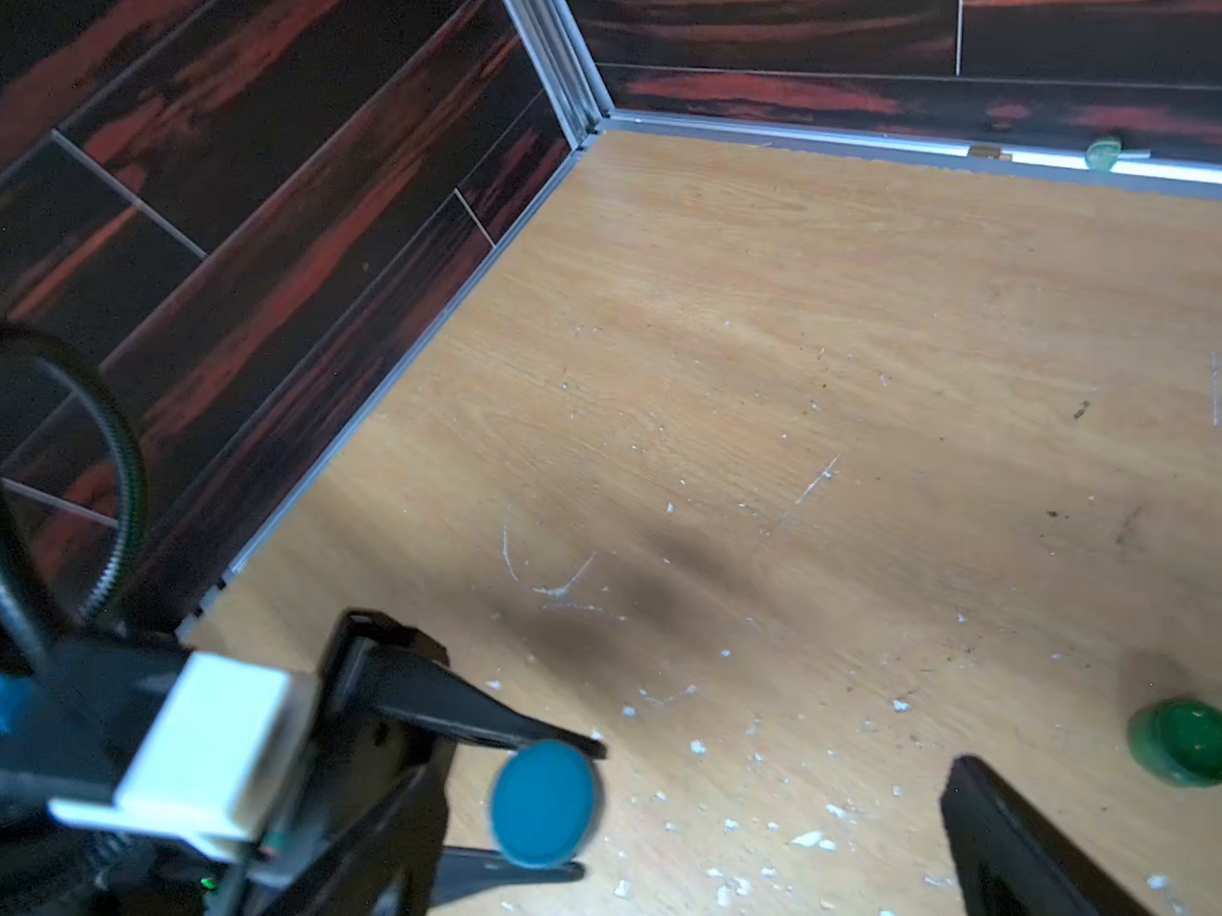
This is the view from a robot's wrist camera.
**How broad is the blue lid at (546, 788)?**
31 mm.

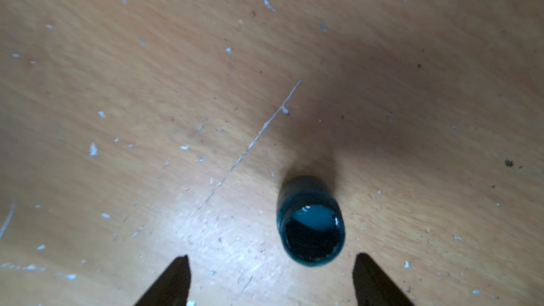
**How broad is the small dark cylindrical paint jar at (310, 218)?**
29 mm.

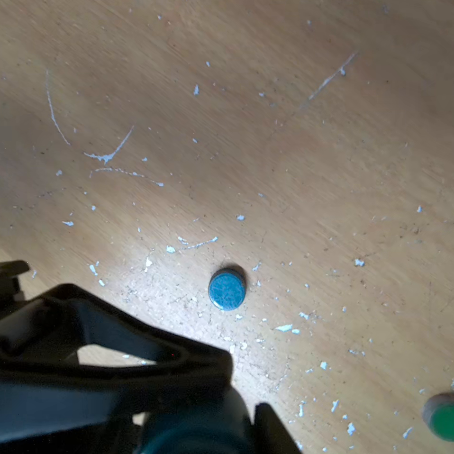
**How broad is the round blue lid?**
31 mm.

